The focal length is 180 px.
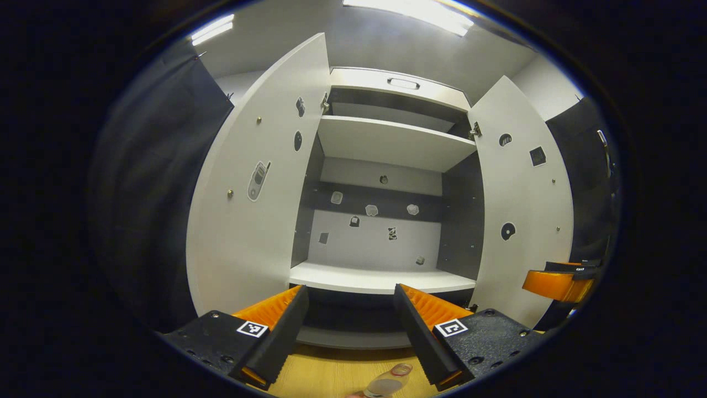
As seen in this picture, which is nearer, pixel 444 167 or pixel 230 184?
pixel 230 184

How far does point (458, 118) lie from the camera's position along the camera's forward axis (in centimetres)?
48.8

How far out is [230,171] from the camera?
128 mm

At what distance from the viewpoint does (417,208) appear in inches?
25.43

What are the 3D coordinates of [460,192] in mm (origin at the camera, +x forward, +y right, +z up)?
(522, 369, 37)

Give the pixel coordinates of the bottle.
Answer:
(386, 384)

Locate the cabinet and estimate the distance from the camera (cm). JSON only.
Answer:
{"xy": [381, 166], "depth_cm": 66.6}

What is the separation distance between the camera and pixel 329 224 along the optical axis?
62.2 cm

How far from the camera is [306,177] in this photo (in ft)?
1.49

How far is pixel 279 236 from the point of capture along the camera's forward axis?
0.866 ft

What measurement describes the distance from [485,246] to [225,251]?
516 millimetres

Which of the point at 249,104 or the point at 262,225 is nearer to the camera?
the point at 249,104

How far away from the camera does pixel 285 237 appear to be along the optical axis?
290 millimetres

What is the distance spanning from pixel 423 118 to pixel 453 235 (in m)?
0.49

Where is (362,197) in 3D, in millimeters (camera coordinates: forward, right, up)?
(645, 34, 20)

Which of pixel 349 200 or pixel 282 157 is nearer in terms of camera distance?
pixel 282 157

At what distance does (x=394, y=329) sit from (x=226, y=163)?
62.4 cm

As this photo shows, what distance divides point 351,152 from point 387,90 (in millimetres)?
284

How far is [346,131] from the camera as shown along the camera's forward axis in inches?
18.74
